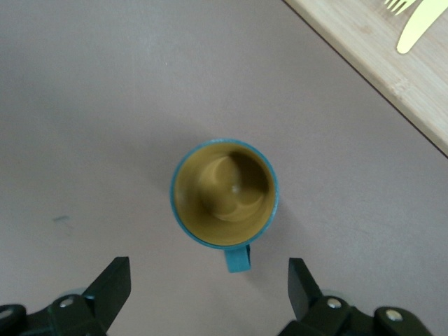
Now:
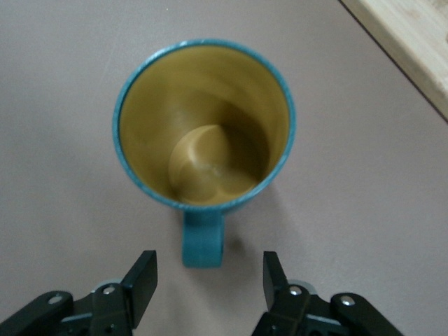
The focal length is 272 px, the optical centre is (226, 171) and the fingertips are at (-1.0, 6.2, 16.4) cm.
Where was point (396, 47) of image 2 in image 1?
[355, 61]
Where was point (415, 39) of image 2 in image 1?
[370, 53]
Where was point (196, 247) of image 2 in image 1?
[235, 268]
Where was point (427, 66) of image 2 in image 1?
[381, 76]
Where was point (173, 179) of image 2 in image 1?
[204, 199]
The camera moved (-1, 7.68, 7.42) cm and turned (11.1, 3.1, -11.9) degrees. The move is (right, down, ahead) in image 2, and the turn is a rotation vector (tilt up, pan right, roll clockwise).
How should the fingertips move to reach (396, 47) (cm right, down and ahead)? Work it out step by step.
Same point in image 1: (355, 61)
Lens distortion: small
Without the rotation = (355, 61) rotated by (-11.1, -3.1, 11.9) degrees = (345, 145)
Parallax in y = 145 - 47 = 98 px
Pixels from centre = 145 - 171 = -26 px
Depth = (focal length * move down - pixels from centre * move ahead) / parallax = (272 * 7.68 - (-26) * 7.42) / 98 = (2088.96 - (-192.92)) / 98 = 2281.88 / 98 = 23.3 cm
Right of the camera ~ 14.8 cm
Down from the camera ~ -10.7 cm
From the fingertips = (right, down, depth) - fingertips = (14.8, -10.7, 23.3) - (-1.0, 6.2, 16.4) = (15.8, -16.9, 6.9) cm
Between the fingers? no
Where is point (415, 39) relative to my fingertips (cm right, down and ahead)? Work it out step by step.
Same point in image 1: (370, 53)
Lens distortion: small
Without the rotation = (370, 53) rotated by (-11.1, -3.1, 11.9) degrees = (359, 141)
Parallax in y = 141 - 39 = 102 px
Pixels from centre = 141 - 171 = -30 px
Depth = (focal length * move down - pixels from centre * move ahead) / parallax = (272 * 7.68 - (-30) * 7.42) / 102 = (2088.96 - (-222.6)) / 102 = 2311.56 / 102 = 22.7 cm
Right of the camera ~ 16.0 cm
Down from the camera ~ -11.0 cm
From the fingertips = (right, down, depth) - fingertips = (16.0, -11.0, 22.7) - (-1.0, 6.2, 16.4) = (17.0, -17.2, 6.3) cm
Between the fingers? no
